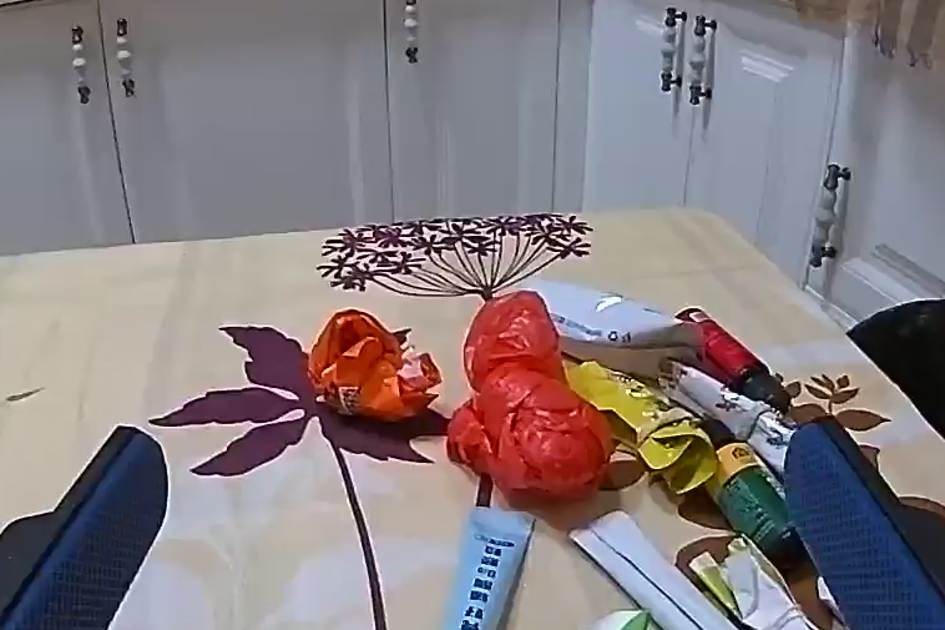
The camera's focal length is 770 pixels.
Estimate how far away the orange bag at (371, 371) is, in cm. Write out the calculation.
True size ≈ 4.1 cm
Edges: (343, 411), (398, 336)
Size in pixels = sqrt((398 - 343)^2 + (411 - 336)^2) = 93 px
Distance from the camera = focal length * true size / size in pixels = 770 * 4.1 / 93 = 33.9 cm
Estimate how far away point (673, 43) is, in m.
1.014
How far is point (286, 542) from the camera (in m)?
0.256
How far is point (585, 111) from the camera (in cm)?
133.6
